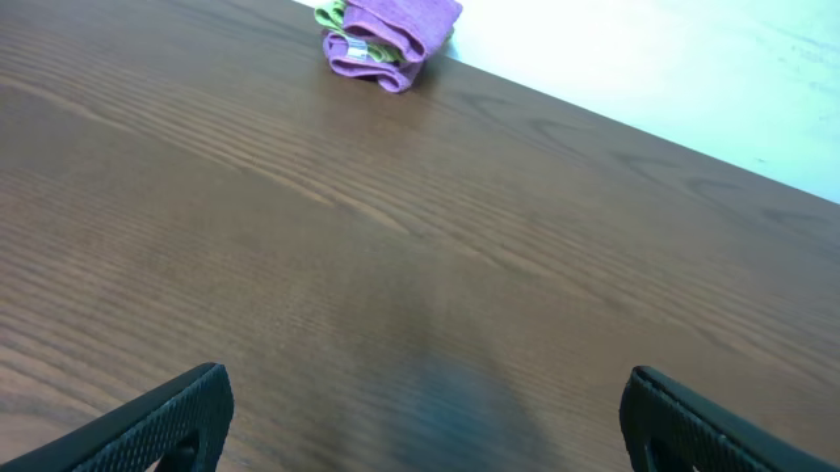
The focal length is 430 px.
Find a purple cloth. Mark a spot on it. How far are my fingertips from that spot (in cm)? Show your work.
Where the fingertips would meet: pixel (419, 387), depth ≈ 9.5 cm
Purple cloth: pixel (407, 24), depth ≈ 41.2 cm
Ahead = object depth - fingertip depth = 41.2 - 9.5 = 31.7 cm
Right of the fingertips ≈ -1.5 cm
Down from the fingertips ≈ -24.0 cm
Total distance = sqrt(ahead^2 + right^2 + down^2) = sqrt(31.7^2 + (-1.5)^2 + (-24.0)^2) = 39.8 cm
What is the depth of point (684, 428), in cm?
7.3
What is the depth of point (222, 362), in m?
0.223
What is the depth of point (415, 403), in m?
0.236
